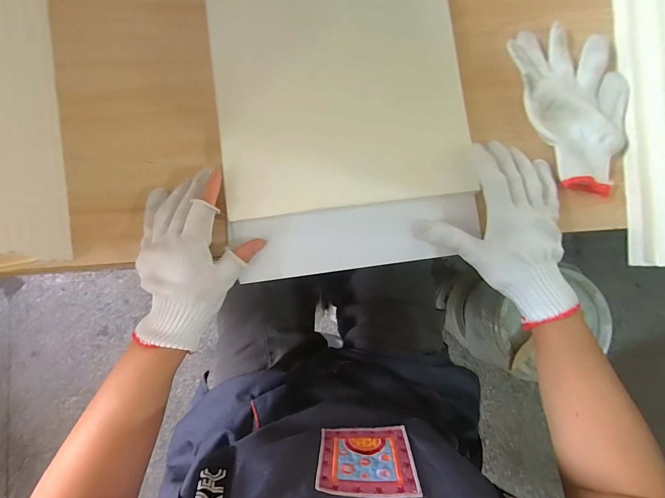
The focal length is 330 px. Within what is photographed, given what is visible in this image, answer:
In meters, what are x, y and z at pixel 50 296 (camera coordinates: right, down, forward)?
(-0.963, 0.162, 1.137)

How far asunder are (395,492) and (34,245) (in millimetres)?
369

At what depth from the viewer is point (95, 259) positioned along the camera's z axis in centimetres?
34.6

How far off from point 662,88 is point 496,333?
1.696 ft

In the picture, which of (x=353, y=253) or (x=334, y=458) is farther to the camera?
(x=353, y=253)

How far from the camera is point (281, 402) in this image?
0.435 m

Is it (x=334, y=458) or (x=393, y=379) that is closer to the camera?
(x=334, y=458)

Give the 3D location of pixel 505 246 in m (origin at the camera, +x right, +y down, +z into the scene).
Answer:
(0.167, -0.002, 0.322)

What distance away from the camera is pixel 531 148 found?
367mm

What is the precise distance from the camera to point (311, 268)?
36.2 cm

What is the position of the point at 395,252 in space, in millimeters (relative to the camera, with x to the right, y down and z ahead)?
(67, 4, 360)

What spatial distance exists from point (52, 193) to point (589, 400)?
1.780 ft

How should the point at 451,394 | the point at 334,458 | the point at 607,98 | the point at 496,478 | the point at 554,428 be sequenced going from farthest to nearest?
the point at 496,478 → the point at 451,394 → the point at 607,98 → the point at 554,428 → the point at 334,458

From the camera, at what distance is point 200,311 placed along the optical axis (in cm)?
31.0

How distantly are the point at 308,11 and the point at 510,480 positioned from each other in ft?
4.722

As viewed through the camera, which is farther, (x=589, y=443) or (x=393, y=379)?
(x=393, y=379)

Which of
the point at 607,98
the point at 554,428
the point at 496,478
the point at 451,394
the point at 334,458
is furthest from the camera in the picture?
the point at 496,478

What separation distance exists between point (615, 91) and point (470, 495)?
17.06 inches

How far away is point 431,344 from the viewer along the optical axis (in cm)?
50.3

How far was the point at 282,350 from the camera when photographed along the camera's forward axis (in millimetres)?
497

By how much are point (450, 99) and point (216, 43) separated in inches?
10.20

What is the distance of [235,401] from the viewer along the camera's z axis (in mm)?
460

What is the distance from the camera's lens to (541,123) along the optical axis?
0.364 m
